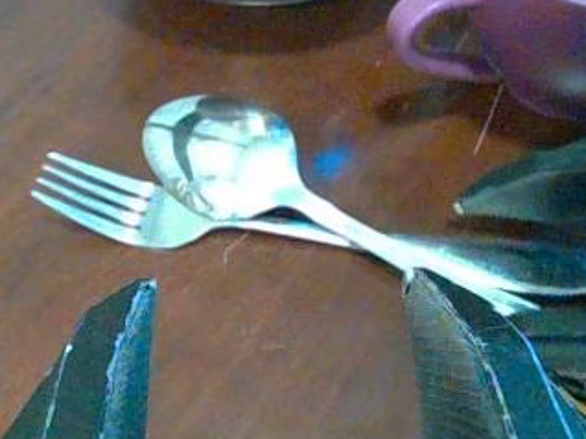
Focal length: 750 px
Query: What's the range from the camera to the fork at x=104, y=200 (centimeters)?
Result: approximately 25.5 cm
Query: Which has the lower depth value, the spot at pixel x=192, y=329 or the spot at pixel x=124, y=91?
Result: the spot at pixel x=192, y=329
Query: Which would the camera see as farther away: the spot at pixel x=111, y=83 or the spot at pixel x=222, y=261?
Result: the spot at pixel x=111, y=83
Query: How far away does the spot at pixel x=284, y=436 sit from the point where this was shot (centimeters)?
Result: approximately 20.9 cm
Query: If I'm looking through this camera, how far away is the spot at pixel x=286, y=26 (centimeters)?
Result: approximately 30.8 cm
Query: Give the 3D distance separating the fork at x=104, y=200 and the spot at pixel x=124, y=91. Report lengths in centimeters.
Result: approximately 5.5 cm
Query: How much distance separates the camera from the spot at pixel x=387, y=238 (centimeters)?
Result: approximately 24.0 cm
